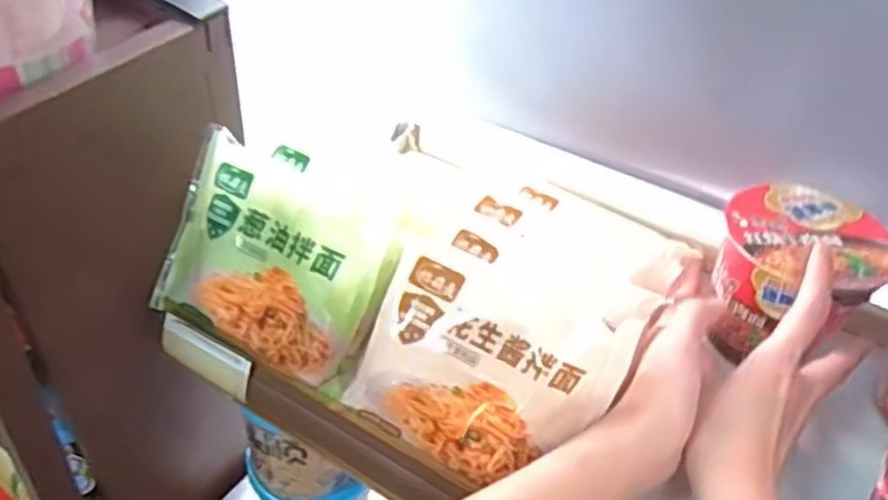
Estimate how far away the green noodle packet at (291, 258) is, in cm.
50.1
